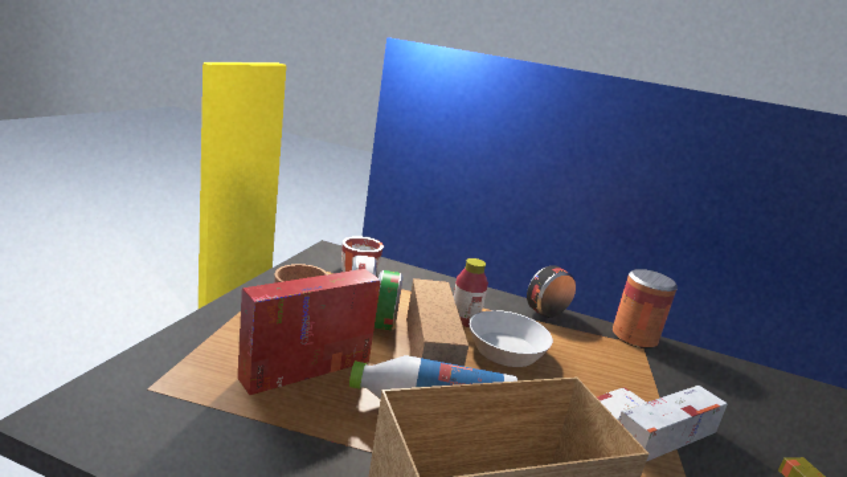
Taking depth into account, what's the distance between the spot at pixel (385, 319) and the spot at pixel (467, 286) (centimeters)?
14
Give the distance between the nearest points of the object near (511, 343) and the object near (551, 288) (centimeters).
6
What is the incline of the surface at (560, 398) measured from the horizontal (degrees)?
90
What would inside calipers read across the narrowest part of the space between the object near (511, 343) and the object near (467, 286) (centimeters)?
1
